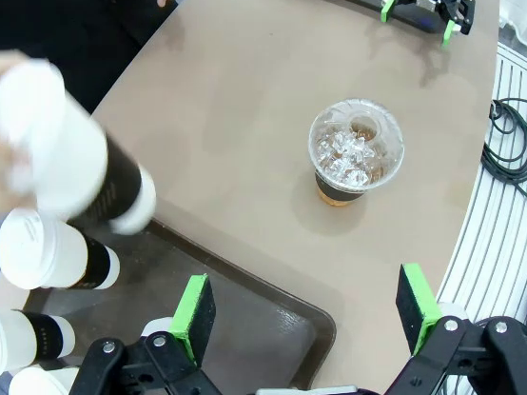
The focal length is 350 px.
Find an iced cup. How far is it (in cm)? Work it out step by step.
Pixel: (356, 145)
Opposite edges: (332, 105), (373, 188)
Apparent size = √((373 - 332)² + (188 - 105)²) = 93 px
True size ≈ 8.8 cm
Depth = focal length · true size / apparent size = 350 · 8.8 / 93 = 33.1 cm
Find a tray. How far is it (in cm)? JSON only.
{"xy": [271, 340], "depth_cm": 38.9}
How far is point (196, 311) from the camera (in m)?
0.125
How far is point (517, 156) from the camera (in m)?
0.567
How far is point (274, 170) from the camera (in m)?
0.468
